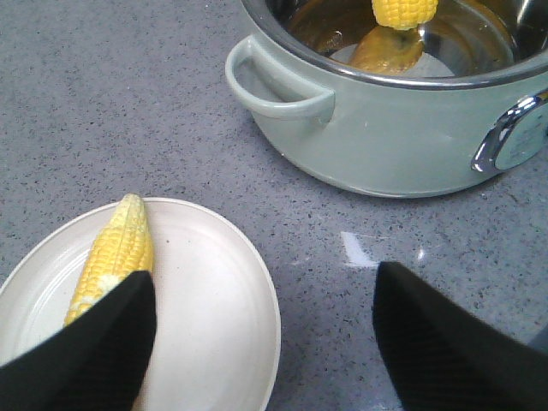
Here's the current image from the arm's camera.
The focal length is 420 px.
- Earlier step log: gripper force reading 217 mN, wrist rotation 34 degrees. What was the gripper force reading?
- 217 mN
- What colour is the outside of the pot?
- Pale grey-green
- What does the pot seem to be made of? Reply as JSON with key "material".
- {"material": "metal"}
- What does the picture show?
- A speckled grey surface holds a plate with a yellow corn cob on it and a pot with corn inside, with dark gripper fingers at the bottom edge.
- How far is the cob located at (112, 248) from me, looking through this camera? Tell me briefly.
- 27.4 cm from the camera.
